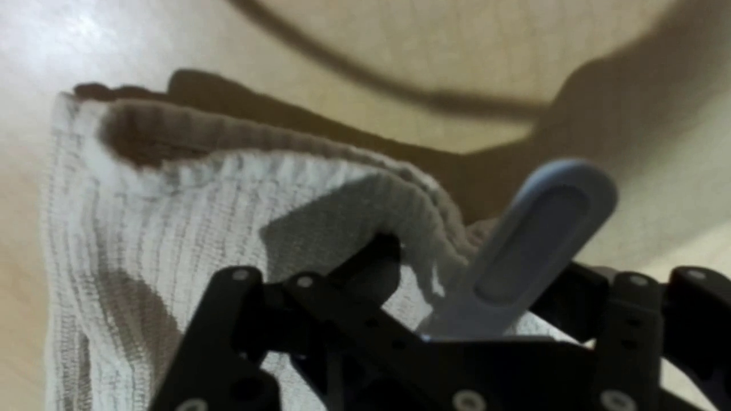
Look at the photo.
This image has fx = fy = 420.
[INFO] the pale towel at x=212, y=228 distance from viewpoint (centimeters): 13.4
[INFO] camera depth of the point at x=480, y=123 (centimeters): 13.8
[INFO] the point at x=51, y=252 depth from viewpoint (centimeters): 13.3
